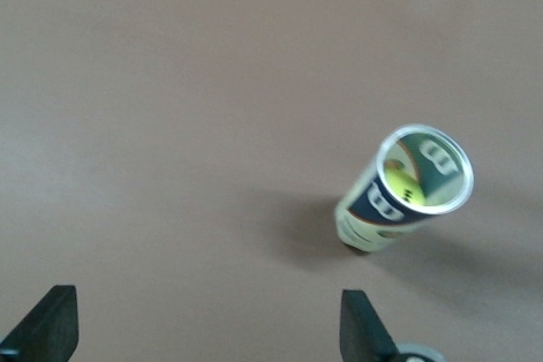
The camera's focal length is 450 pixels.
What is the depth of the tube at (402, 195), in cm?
38.8
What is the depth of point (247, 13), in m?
0.677
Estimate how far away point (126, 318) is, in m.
0.516
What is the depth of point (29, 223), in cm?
55.8
